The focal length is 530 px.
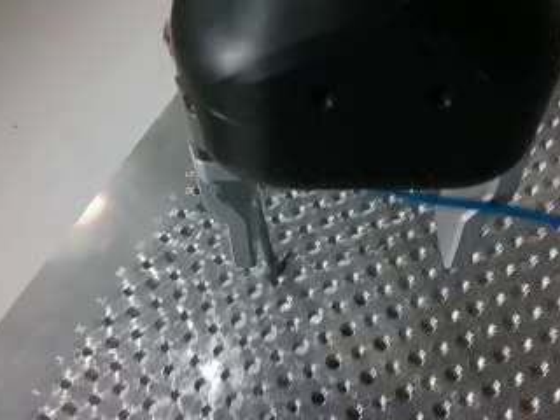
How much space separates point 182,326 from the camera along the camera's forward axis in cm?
31.6

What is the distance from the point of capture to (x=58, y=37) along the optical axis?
1652mm

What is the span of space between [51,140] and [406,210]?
131.4 centimetres

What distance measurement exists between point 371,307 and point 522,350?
84mm

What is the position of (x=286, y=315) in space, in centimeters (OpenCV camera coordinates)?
(0.4, 6.2, 30.8)

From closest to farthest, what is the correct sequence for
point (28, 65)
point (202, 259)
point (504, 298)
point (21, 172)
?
point (504, 298) < point (202, 259) < point (21, 172) < point (28, 65)

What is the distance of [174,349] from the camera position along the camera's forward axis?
0.309m

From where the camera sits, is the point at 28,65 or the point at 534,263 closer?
the point at 534,263

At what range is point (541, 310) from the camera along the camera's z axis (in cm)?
28.8

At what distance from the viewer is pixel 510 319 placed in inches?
11.35

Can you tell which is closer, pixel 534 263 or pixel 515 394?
pixel 515 394

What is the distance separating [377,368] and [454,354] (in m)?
0.043

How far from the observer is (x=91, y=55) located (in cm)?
159.4

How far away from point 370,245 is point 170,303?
12.6cm

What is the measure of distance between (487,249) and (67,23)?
167.3cm

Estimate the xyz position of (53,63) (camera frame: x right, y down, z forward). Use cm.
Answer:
(-65.2, -42.1, 159.6)

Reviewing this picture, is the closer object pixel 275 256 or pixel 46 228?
pixel 275 256

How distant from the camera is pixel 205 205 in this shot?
1.169ft

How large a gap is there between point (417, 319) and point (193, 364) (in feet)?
0.425

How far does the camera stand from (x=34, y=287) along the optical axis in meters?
0.340

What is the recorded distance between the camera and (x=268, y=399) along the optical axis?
0.286 meters

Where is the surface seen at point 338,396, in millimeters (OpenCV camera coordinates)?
(31, 100, 282)

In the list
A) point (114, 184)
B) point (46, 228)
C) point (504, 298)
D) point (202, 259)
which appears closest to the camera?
point (504, 298)
